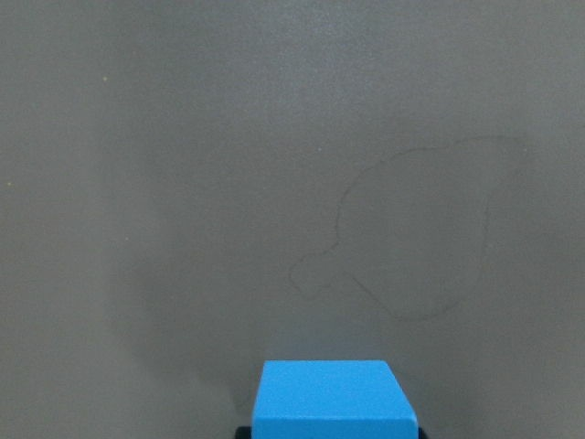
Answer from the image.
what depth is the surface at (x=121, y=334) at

19.0 cm.

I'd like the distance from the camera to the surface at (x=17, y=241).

19.0 cm.

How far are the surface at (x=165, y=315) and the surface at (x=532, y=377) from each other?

16.5 cm.

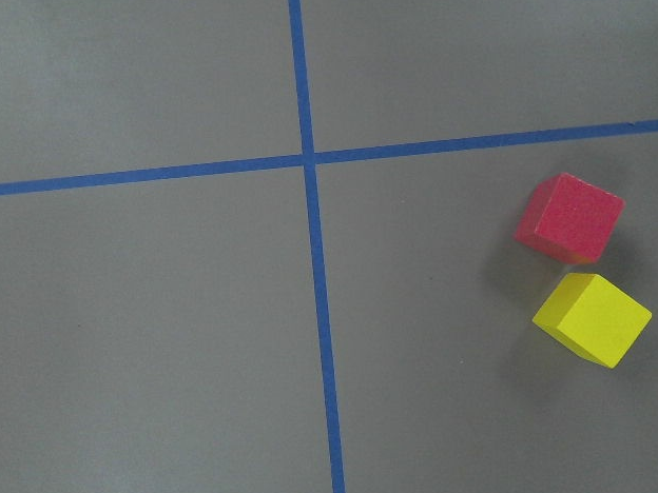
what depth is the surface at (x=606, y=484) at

38.7 cm.

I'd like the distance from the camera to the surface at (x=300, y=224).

40.9 cm.

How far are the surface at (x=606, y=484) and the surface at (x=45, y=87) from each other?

57.5 cm.

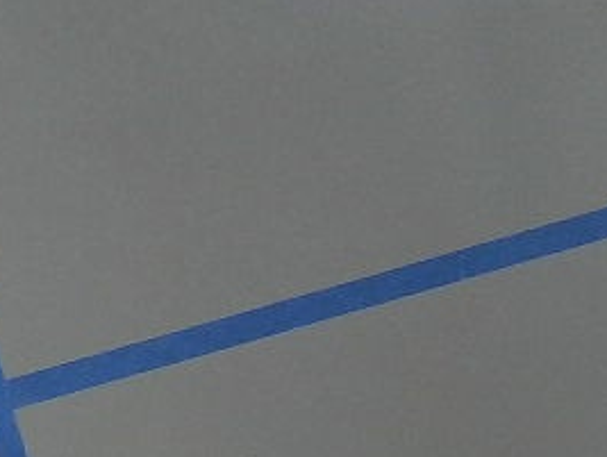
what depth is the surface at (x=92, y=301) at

34.3 cm.

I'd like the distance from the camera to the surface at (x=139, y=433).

33.7 cm.

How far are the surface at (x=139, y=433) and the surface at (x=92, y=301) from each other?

4.6 cm.

